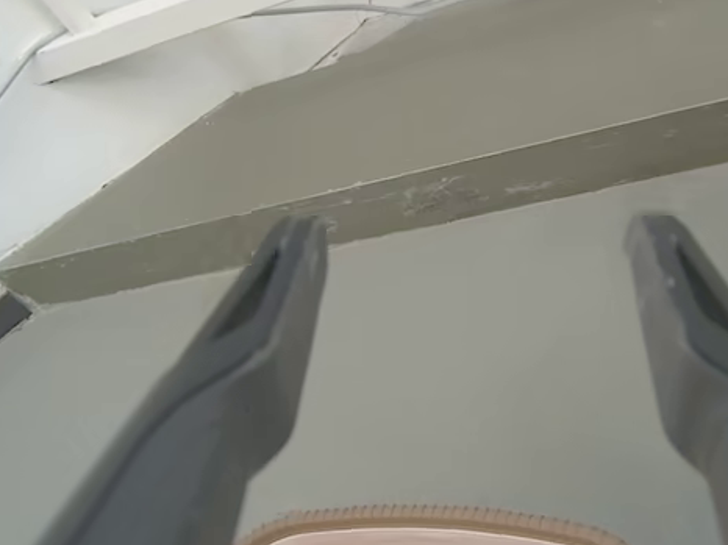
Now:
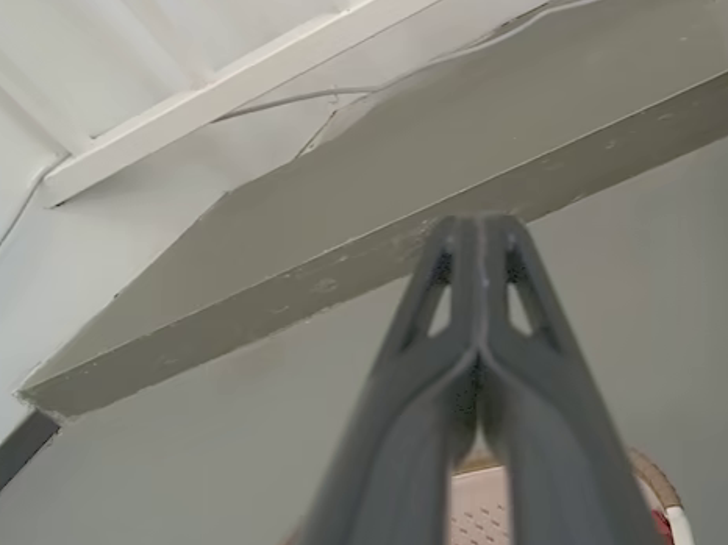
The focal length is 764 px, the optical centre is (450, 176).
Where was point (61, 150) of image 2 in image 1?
[58, 24]
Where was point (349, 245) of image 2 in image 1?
[357, 188]
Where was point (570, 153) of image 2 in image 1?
[621, 135]
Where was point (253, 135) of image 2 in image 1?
[274, 34]
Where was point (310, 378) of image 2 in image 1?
hidden
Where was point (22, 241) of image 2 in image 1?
[9, 116]
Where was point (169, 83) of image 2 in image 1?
out of view
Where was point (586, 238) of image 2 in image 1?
[620, 233]
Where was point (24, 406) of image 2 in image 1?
out of view
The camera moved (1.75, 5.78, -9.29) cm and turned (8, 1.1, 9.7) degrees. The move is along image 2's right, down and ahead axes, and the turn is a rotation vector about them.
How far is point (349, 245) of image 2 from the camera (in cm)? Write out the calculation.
Match in image 1: (357, 188)
Lens distortion: small
With the camera's turn undone = (357, 188) rotated by (-8, -1.1, -9.7) degrees = (353, 312)
Disparity in y = 312 - 245 = 67 px
Pixels from centre = 312 - 176 = 136 px
Depth = (focal length * move down - pixels from centre * move ahead) / disparity = (764 * 5.78 - 136 * (-9.29)) / 67 = (4415.92 - (-1263.44)) / 67 = 5679.36 / 67 = 84.8 cm
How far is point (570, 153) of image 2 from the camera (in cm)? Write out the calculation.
Match in image 1: (621, 135)
Lens distortion: small
With the camera's turn undone = (621, 135) rotated by (-8, -1.1, -9.7) degrees = (605, 214)
Disparity in y = 214 - 153 = 61 px
Pixels from centre = 214 - 176 = 38 px
Depth = (focal length * move down - pixels from centre * move ahead) / disparity = (764 * 5.78 - 38 * (-9.29)) / 61 = (4415.92 - (-353.02)) / 61 = 4768.94 / 61 = 78.2 cm
